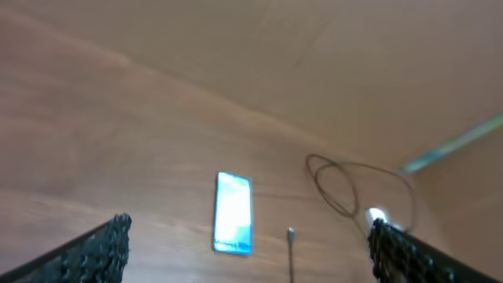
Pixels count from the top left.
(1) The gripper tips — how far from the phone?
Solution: approximately 0.395 m
